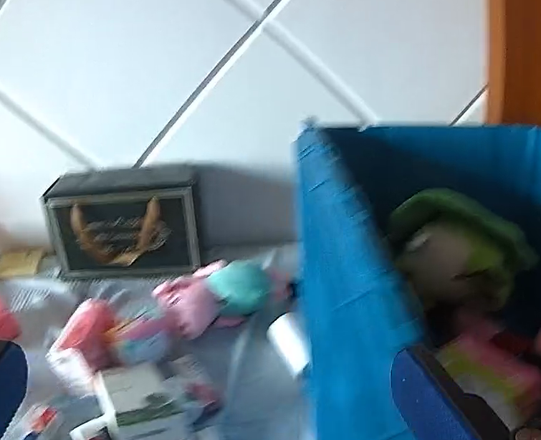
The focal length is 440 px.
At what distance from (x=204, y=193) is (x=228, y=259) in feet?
0.445

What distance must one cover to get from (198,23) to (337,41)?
0.819ft

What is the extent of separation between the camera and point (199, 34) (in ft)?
2.355

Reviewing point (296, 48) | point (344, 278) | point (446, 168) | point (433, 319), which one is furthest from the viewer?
point (296, 48)

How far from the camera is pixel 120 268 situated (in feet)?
2.459

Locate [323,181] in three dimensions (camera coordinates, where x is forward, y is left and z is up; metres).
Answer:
(0.367, -0.045, 0.032)

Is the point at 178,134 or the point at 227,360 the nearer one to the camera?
the point at 227,360

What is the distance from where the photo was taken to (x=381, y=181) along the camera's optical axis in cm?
57.7

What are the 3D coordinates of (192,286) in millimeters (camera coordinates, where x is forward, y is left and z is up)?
(626, 112, -96)

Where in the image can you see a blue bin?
(364,379)

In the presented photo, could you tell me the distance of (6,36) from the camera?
66.8cm

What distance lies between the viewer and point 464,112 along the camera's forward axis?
2.690 feet

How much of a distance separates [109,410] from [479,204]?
555 mm

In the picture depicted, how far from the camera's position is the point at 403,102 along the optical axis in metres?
0.803

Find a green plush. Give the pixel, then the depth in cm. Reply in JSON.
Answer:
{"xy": [464, 249], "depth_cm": 44.5}

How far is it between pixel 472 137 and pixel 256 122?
0.394m

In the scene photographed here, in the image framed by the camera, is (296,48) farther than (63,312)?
Yes

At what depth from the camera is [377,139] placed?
0.559 m

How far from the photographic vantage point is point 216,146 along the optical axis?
80.8cm
